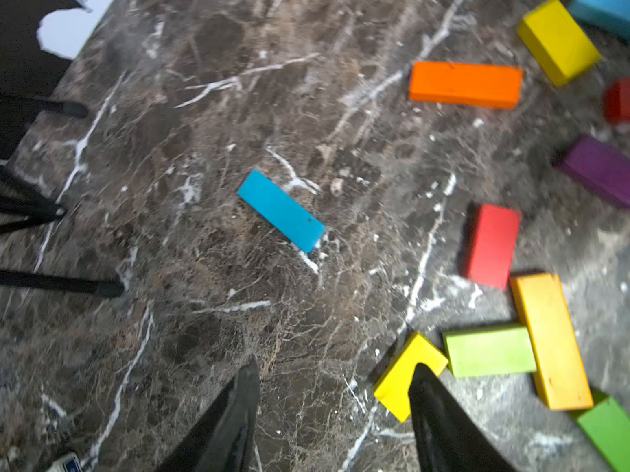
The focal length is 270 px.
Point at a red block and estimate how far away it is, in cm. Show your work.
Pixel: (496, 227)
Edges: (483, 284), (501, 207)
Apparent size = √((501 - 483)² + (284 - 207)²) = 79 px
Actual size ≈ 6.0 cm
Depth = focal length · actual size / apparent size = 270 · 6.0 / 79 = 20.5 cm
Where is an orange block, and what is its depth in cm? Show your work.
Pixel: (477, 84)
Edges: (411, 79), (520, 89)
Apparent size = √((520 - 411)² + (89 - 79)²) = 109 px
Actual size ≈ 9.0 cm
Depth = focal length · actual size / apparent size = 270 · 9.0 / 109 = 22.3 cm
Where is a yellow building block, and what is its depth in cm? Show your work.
Pixel: (421, 352)
Edges: (386, 407), (433, 345)
Apparent size = √((433 - 386)² + (407 - 345)²) = 78 px
Actual size ≈ 6.1 cm
Depth = focal length · actual size / apparent size = 270 · 6.1 / 78 = 21.1 cm
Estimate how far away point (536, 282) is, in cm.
21.0
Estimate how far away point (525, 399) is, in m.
0.22
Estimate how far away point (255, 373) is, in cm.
9.4
